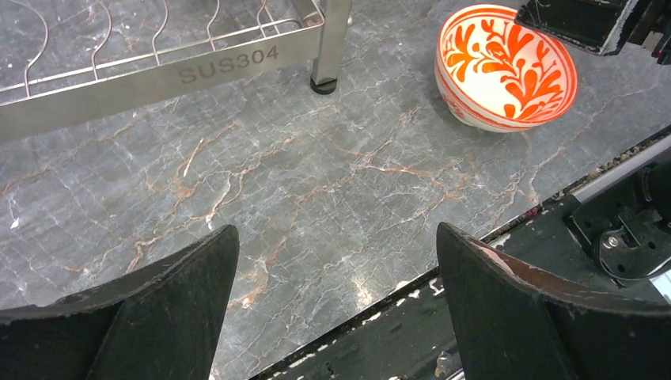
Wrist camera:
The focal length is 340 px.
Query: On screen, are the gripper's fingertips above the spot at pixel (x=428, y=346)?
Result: yes
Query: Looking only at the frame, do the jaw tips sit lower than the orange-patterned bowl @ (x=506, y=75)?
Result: yes
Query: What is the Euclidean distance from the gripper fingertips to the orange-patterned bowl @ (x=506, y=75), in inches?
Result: 9.9 inches
